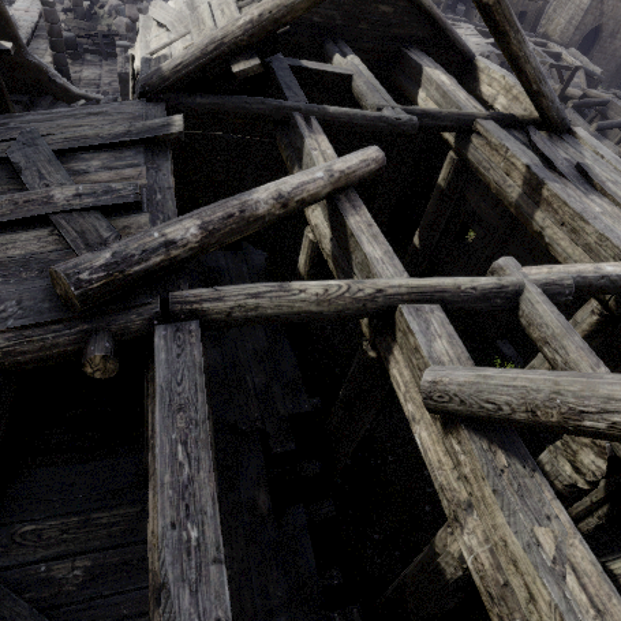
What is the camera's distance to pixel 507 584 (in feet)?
10.6

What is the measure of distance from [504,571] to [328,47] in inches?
455

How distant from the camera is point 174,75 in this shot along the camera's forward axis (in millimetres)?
6964

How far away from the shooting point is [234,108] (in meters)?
7.48

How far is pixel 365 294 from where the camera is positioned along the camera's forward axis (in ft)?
15.3

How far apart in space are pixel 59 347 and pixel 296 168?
15.8 feet

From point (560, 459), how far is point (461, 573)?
1745 mm

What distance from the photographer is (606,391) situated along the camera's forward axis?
9.28 feet

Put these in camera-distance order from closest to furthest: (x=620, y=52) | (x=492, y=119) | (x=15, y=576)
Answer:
(x=15, y=576) → (x=492, y=119) → (x=620, y=52)

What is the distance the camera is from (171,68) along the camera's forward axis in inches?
273

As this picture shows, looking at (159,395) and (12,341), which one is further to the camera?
(12,341)

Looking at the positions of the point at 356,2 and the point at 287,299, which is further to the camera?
the point at 356,2

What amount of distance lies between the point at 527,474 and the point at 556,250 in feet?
16.8

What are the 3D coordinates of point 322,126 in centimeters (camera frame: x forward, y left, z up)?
(810, -22, 335)

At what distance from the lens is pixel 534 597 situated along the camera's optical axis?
3.02m

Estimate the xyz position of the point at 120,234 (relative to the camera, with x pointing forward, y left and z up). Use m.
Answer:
(4.71, 2.03, 0.81)

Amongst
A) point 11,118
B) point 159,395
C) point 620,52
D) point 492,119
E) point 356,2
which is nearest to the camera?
point 159,395

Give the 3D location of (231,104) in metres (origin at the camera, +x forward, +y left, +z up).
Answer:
(7.45, 1.33, 3.43)

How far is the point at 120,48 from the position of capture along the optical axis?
16.5 meters

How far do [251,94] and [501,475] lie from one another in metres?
9.00

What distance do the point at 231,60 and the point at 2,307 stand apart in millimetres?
5220

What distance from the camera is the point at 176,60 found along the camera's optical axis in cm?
694

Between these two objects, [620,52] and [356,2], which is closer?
[356,2]
